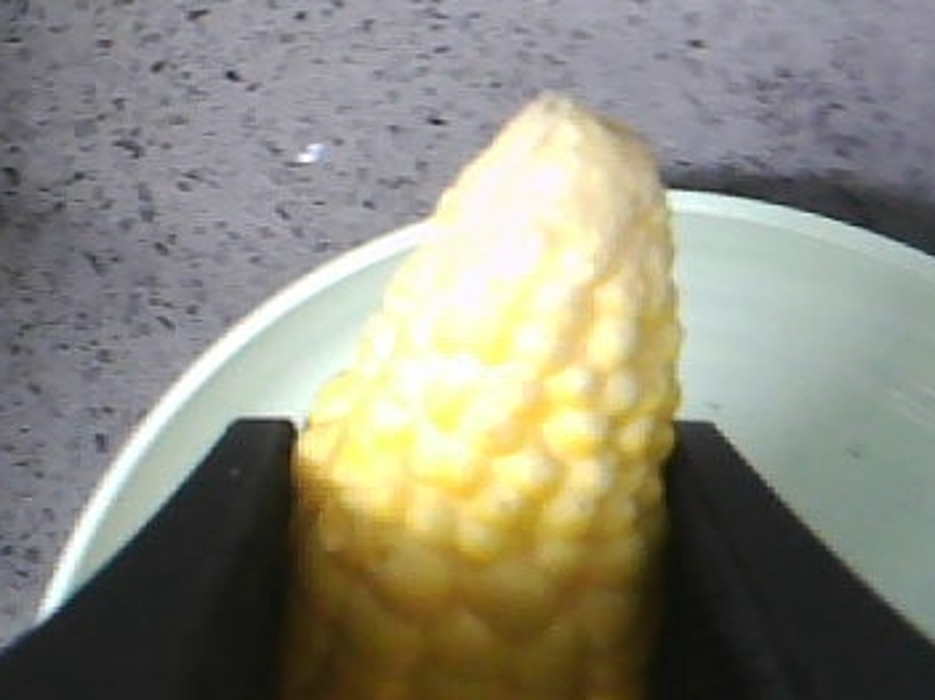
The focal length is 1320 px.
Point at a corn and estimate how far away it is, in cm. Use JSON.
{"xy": [475, 536], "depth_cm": 9.9}
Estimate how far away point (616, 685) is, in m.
0.104
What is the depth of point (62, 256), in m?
0.251
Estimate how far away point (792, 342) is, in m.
0.190
